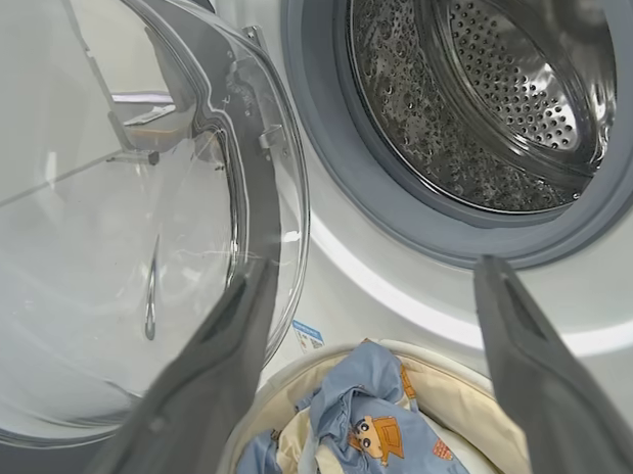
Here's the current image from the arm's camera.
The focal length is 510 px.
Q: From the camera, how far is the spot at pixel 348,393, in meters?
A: 0.464 m
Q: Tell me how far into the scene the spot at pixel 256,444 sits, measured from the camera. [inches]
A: 18.0 in
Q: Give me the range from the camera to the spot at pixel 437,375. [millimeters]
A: 503 mm
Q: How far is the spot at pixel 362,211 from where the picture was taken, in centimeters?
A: 50.4 cm
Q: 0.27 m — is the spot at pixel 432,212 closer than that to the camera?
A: No
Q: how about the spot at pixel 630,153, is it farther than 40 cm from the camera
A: No
